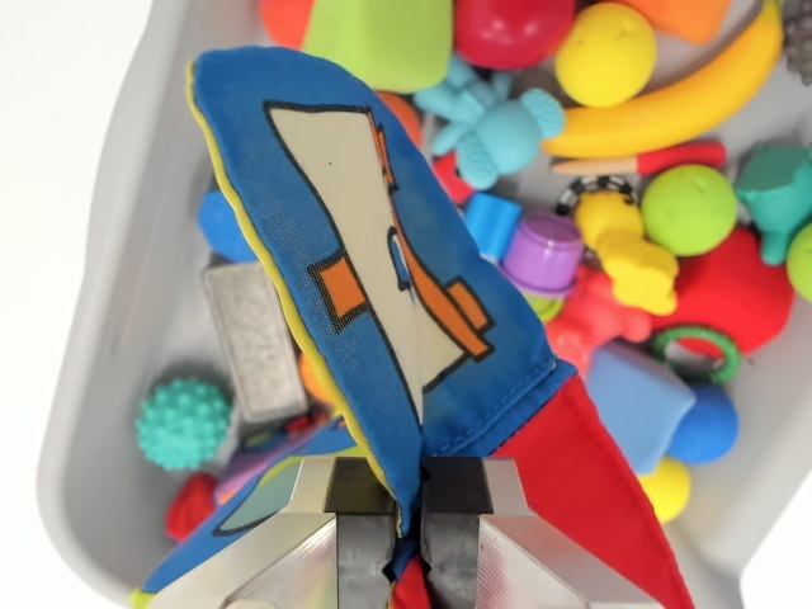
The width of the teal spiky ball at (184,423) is 7 centimeters.
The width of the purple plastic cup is 5 centimeters.
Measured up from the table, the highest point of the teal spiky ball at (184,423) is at 5 centimeters.
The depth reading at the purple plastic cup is 43 centimeters.
